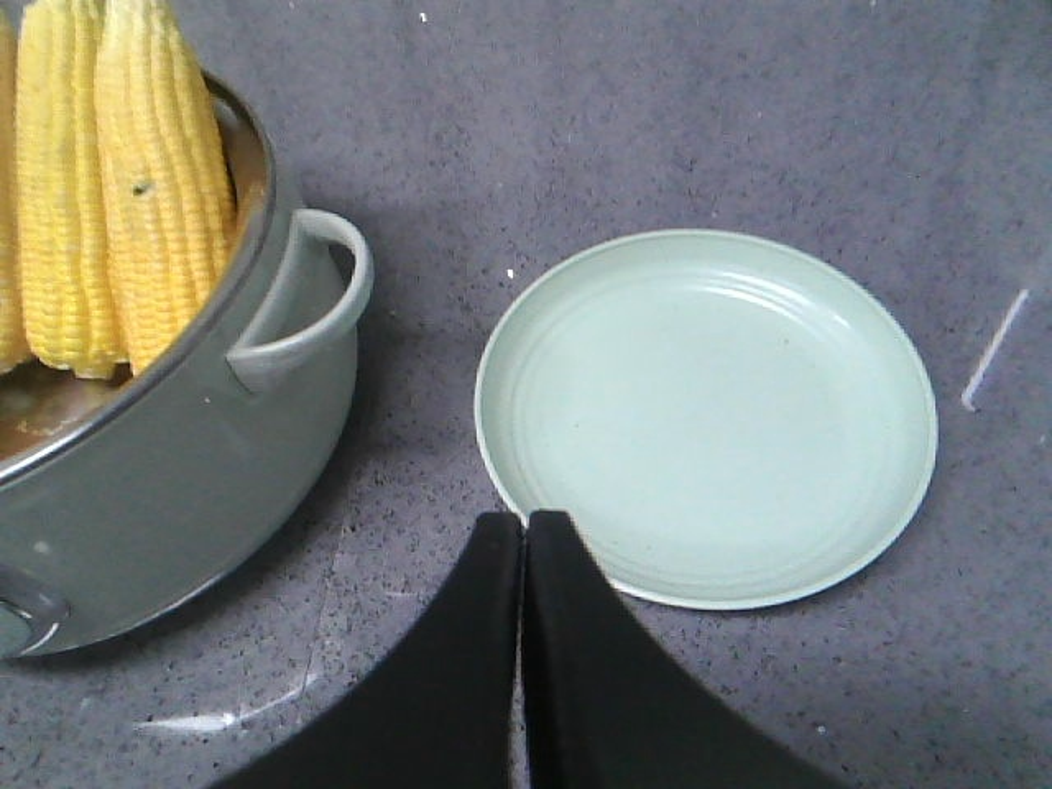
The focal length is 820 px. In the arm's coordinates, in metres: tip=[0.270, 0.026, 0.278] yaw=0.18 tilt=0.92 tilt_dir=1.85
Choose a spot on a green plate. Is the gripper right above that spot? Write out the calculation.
Green plate: pixel (707, 413)
Where the gripper would land: (579, 755)
Offset right in the image ≈ 0.062 m
Offset up in the image ≈ 0.143 m
Image right, in the arm's axes = (cos(yaw), sin(yaw)) = (cos(0.18), sin(0.18)) = (0.984, 0.179)
Image up, in the arm's axes = (-sin(yaw), cos(yaw)) = (-0.179, 0.984)
Move = offset right · image right + offset up · image up = 0.062 · (0.984, 0.179) + 0.143 · (-0.179, 0.984) = (0.035, 0.152) m
New position = tip + move = (0.270, 0.026) + (0.035, 0.152) = (0.305, 0.178) m
Distance to move = √(0.035² + 0.152²) = 0.156 m
Lined up (within 0.02 m)? 0.156 ≥ 0.02, so no
